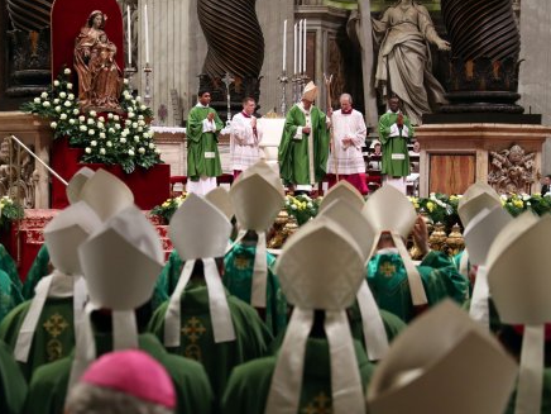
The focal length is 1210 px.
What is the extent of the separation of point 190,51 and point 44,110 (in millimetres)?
9723

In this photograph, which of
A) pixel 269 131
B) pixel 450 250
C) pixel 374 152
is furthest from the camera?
pixel 374 152

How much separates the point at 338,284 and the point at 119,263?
0.62 metres

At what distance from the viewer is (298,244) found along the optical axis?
3.53 meters

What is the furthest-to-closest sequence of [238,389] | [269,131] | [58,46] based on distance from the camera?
[269,131]
[58,46]
[238,389]

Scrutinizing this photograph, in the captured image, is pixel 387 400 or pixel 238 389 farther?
pixel 238 389

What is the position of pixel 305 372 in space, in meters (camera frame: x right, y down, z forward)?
(0.08, 0.45, 3.34)

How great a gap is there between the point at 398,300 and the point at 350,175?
37.8ft

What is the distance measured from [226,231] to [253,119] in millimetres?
11523

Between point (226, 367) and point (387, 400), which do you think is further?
point (226, 367)

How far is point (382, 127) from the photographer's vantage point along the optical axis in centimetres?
1754

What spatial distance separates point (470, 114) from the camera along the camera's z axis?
46.3 feet

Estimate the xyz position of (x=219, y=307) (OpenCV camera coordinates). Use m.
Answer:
(-0.21, 0.37, 4.51)

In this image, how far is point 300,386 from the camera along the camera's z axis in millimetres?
3322

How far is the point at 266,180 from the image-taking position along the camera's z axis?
18.5ft

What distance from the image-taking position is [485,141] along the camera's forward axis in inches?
553

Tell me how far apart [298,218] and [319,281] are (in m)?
6.75

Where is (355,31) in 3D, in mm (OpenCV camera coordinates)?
(1555, -3404, 23537)

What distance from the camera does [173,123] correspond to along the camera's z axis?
21867mm

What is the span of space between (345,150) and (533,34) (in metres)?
6.82

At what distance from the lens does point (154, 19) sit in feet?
73.4

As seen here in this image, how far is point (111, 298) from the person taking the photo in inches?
136

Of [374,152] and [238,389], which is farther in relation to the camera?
[374,152]
